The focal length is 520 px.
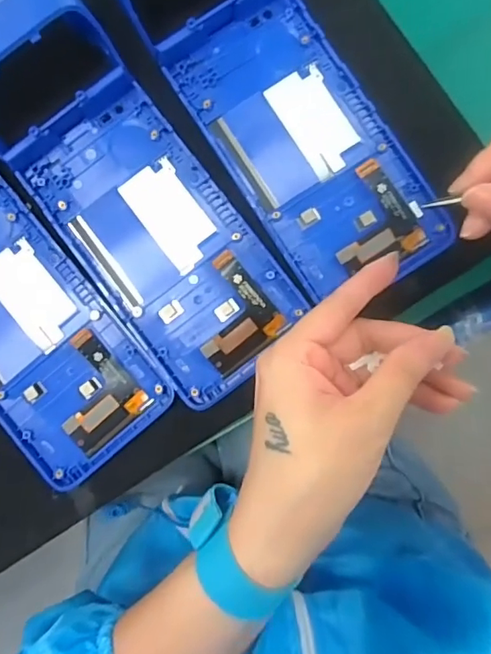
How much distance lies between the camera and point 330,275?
0.268 metres

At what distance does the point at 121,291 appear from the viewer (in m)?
0.269

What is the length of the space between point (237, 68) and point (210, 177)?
0.061 m

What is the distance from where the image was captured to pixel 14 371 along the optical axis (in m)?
0.273

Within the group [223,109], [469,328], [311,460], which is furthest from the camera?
[469,328]

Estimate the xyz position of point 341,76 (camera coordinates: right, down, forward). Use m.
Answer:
(0.050, -0.131, 0.261)

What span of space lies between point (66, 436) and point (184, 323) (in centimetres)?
8.5

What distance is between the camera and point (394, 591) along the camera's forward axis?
0.286 metres

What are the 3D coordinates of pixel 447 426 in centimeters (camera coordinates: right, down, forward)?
(46.4, 22.5, 126.6)

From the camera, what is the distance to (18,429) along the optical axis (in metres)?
0.272

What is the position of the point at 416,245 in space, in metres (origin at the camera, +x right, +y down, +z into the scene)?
(0.086, -0.042, 0.266)

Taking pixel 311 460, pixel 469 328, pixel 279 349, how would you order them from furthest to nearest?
pixel 469 328 > pixel 279 349 > pixel 311 460

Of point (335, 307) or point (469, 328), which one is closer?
point (335, 307)

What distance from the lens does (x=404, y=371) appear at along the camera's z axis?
234mm

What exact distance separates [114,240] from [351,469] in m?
0.159

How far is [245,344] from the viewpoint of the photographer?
10.63 inches

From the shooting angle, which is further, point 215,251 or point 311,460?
point 215,251

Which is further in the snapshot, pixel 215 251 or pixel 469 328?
pixel 469 328

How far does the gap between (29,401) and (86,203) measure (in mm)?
107

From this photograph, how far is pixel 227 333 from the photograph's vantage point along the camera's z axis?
0.266 metres

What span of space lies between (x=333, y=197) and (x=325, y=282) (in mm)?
45

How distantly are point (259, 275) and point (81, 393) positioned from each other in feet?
0.362

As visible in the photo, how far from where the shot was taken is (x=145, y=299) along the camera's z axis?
269 millimetres
